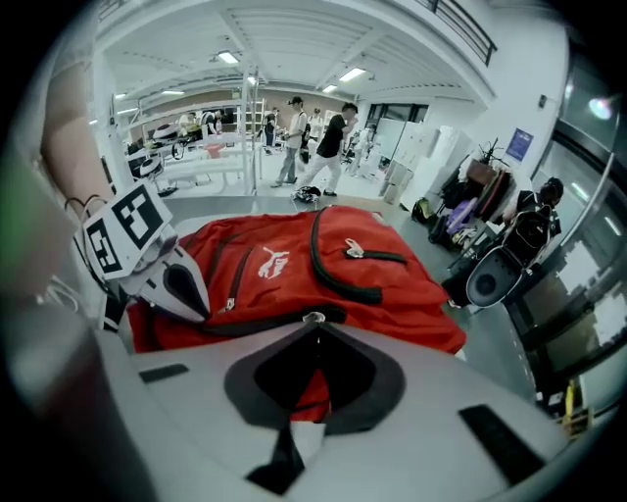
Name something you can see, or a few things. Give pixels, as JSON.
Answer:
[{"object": "small metal slider", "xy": [313, 319]}]

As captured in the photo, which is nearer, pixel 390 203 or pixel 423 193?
pixel 423 193

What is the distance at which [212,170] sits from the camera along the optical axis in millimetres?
1487

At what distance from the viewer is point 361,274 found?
15.3cm

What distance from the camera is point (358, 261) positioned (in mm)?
168

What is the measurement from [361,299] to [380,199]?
120.38 inches

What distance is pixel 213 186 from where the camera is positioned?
2142 millimetres

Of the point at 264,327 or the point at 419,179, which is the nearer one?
the point at 264,327

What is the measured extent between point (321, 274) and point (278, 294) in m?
0.050

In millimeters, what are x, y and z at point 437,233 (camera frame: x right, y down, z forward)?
(1713, -237, 1815)

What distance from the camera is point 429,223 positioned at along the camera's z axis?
2.136 meters

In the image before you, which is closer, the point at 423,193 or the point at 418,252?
the point at 418,252

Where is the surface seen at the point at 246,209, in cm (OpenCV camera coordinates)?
(-95.2, -52.9, 176.5)

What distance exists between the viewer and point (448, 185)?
164.5 cm

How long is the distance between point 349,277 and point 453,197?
2.428 meters

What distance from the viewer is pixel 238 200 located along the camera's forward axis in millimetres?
1898

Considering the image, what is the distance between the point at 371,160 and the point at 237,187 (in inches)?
141.21

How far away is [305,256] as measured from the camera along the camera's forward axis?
0.657 ft
